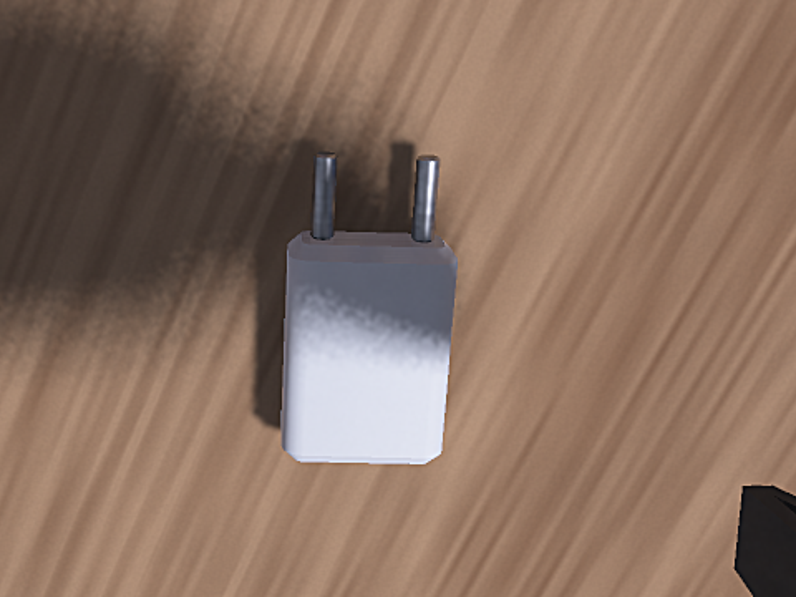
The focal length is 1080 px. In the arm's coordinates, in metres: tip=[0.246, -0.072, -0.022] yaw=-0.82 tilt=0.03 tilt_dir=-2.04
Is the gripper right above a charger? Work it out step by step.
Charger: at (367, 332)
Where the gripper would land: (331, 385)
Error right in the image ≈ 0.007 m
Error up in the image ≈ 0.011 m
Image right, in the arm's axes = (cos(yaw), sin(yaw)) = (cos(-0.82), sin(-0.82)) = (0.682, -0.731)
Image up, in the arm's axes = (-sin(yaw), cos(yaw)) = (0.731, 0.682)
Move = error right × image right + error up × image up = 0.007 × (0.682, -0.731) + 0.011 × (0.731, 0.682) = (0.013, 0.002) m
Target = tip + move = (0.246, -0.072) + (0.013, 0.002) = (0.259, -0.070) m
Distance to move = √(0.013² + 0.002²) = 0.013 m
Lined up (within 0.02 m)? 0.013 < 0.02, so yes
